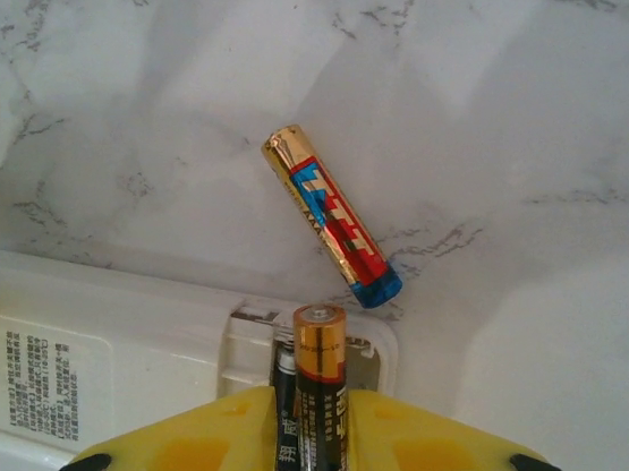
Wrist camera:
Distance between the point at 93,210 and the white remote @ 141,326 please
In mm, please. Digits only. 38
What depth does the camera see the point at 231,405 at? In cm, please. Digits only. 8.0
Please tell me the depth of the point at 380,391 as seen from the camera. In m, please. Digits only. 0.096
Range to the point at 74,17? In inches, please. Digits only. 4.4
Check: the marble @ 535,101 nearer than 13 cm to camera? Yes.
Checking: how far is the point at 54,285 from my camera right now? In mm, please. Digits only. 106
